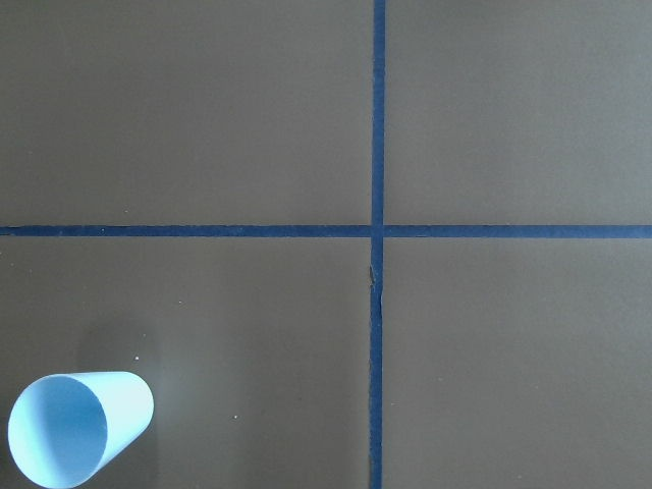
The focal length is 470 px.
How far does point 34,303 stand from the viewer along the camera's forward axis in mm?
429

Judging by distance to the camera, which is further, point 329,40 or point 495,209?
point 329,40

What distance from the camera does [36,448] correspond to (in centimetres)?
34.2

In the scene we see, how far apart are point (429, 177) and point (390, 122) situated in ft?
0.191

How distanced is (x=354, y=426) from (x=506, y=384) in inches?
4.95

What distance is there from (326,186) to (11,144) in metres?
0.307

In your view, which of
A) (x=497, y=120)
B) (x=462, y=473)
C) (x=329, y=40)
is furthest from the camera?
(x=329, y=40)

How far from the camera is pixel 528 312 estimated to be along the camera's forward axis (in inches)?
14.74

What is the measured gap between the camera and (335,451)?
1.253ft

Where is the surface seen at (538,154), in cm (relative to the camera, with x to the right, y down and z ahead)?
(17.3, -7.3, 38.5)

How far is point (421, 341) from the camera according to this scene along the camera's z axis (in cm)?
38.2

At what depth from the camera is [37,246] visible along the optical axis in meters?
0.434

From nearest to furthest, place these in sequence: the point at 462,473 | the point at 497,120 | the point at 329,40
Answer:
the point at 462,473 < the point at 497,120 < the point at 329,40

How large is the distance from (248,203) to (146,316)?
13.4 cm

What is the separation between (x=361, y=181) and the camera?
0.402 m

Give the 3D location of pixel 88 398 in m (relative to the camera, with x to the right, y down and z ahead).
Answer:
(-0.201, 0.131, 0.395)

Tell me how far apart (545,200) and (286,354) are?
0.247m

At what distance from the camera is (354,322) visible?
39.1 cm

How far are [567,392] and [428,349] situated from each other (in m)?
0.110

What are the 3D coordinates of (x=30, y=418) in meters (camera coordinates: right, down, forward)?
(-0.218, 0.129, 0.344)

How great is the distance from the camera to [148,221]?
0.422m

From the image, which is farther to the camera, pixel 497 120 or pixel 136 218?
pixel 136 218

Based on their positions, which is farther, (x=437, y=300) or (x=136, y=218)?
(x=136, y=218)
